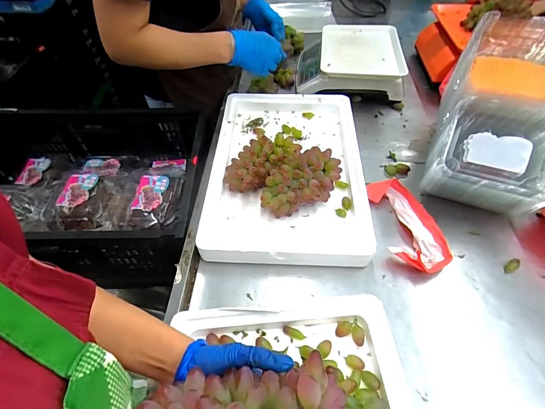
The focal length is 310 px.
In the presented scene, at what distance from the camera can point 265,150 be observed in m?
0.563

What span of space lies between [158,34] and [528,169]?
0.678m

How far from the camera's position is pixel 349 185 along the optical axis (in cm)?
61.4

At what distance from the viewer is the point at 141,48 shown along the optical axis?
1.821 feet

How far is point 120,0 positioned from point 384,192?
0.555 m

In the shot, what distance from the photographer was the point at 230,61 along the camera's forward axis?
2.130 feet

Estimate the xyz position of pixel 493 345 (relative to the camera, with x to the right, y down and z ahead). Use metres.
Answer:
(0.322, 0.206, 0.451)

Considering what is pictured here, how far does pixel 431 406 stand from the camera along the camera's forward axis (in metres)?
0.404

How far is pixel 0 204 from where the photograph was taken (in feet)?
0.545

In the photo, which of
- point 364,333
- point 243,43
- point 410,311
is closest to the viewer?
point 364,333

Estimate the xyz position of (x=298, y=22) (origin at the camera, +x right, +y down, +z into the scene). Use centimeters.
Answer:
(13.0, -91.1, 154.7)

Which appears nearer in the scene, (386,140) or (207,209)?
(207,209)

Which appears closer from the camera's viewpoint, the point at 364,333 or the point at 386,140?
the point at 364,333

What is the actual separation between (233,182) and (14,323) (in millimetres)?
432

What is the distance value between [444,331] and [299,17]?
151.9 centimetres

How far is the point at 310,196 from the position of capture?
1.723 ft

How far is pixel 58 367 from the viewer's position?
15.6 cm

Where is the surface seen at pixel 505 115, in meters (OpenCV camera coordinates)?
(0.414, -0.157, 0.548)

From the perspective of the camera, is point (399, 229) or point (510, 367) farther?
point (399, 229)

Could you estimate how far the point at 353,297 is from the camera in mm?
437

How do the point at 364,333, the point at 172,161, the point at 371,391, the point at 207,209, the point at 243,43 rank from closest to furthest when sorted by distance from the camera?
the point at 371,391
the point at 364,333
the point at 207,209
the point at 243,43
the point at 172,161

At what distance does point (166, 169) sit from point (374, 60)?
623mm

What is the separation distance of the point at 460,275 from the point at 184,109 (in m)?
0.678
